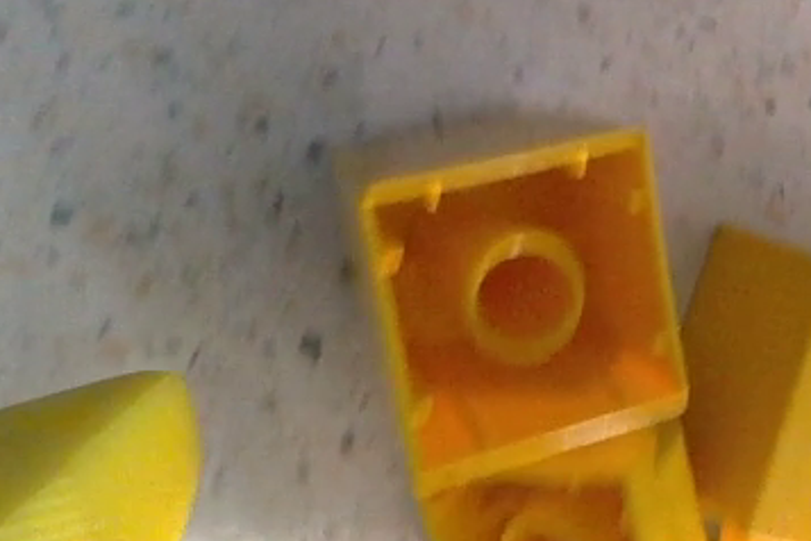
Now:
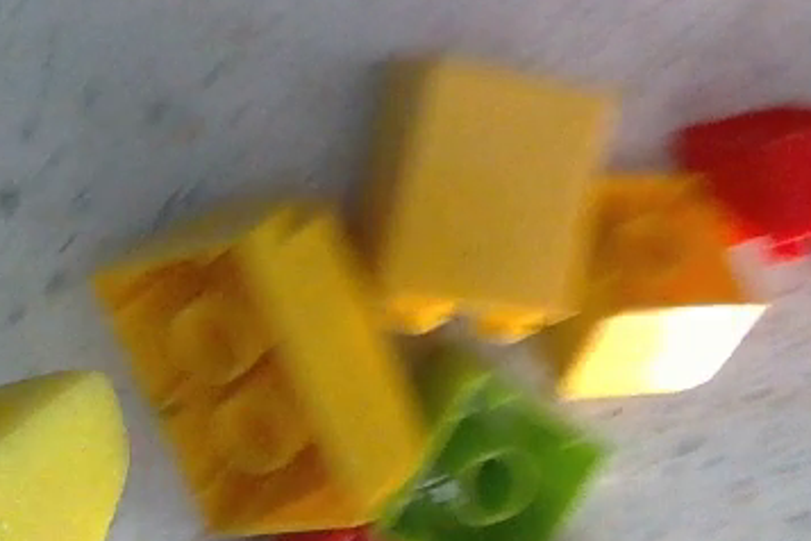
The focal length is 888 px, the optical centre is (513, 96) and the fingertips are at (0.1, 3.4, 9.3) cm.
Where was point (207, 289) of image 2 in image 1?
[543, 499]
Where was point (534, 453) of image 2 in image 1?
out of view
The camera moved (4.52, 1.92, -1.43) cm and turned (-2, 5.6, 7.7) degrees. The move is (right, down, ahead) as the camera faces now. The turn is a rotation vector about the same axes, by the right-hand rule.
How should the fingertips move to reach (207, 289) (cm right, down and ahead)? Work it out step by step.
Match in image 1: (543, 499)
Lens distortion: small
With the camera's turn undone = (543, 499) rotated by (2, -5.6, -7.7) degrees = (507, 460)
Disparity in x = 507 - 207 = 300 px
Pixels from centre = 507 - 513 = -6 px
Depth = (focal length × move right - pixels from centre × move ahead) / disparity = (888 × 4.52 - (-6) × (-1.43)) / 300 = (4013.76 - 8.58) / 300 = 4005.18 / 300 = 13.4 cm
Right of the camera = (x - centre x) × depth / focal length = (207 - 513) × 13.4 / 888 = -4.6 cm
Down from the camera = (y - centre y) × depth / focal length = (289 - 96) × 13.4 / 888 = 2.9 cm
From the fingertips = (right, down, depth) - fingertips = (-4.6, 2.9, 13.4) - (0.1, 3.4, 9.3) = (-4.7, -0.5, 4.1) cm
If I closed now, would that point be between the fingertips? no
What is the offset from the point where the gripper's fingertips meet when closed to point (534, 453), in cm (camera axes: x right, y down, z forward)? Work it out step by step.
Match in image 1: out of view, so can't triangulate
Depth by eye ≈ 15.6 cm
Right of the camera = (x - centre x) × depth / focal length = (534 - 513) × 15.6 / 888 = 0.4 cm
Down from the camera = (y - centre y) × depth / focal length = (453 - 96) × 15.6 / 888 = 6.3 cm
From the fingertips = (right, down, depth) - fingertips = (0.4, 6.3, 15.6) - (0.1, 3.4, 9.3) = (0.3, 2.9, 6.3) cm
If I closed now, would that point be between the fingertips? no
